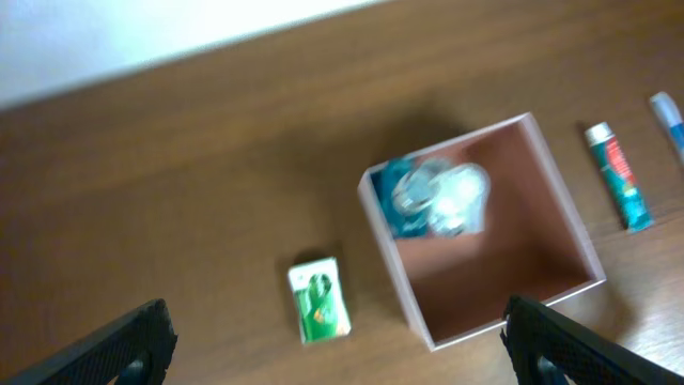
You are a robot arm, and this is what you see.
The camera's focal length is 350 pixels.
If someone looked at this image through the back of the sheet, on which side of the toothpaste tube at pixel column 606, row 151 would they see the green packet at pixel column 314, row 278, right or left? right
If the arm reached for the image centre instead of the toothbrush at pixel column 664, row 105, which way would it need to shift to reach the toothbrush at pixel column 664, row 105, right or left? right
Compared with the green packet at pixel column 314, row 278, which side edge of the frame is the toothbrush at pixel column 664, row 105 closer to, left or right? right
